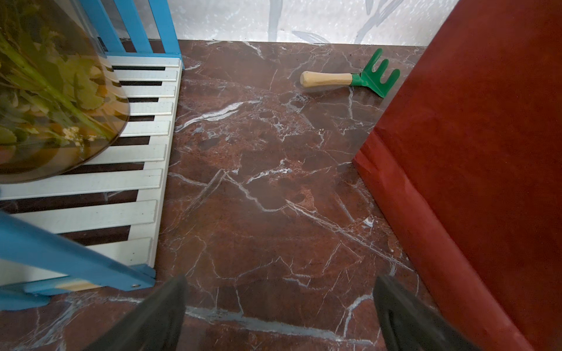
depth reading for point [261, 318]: 15.8 centimetres
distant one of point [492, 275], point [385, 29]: point [385, 29]
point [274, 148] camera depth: 25.0 centimetres
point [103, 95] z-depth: 19.6 centimetres
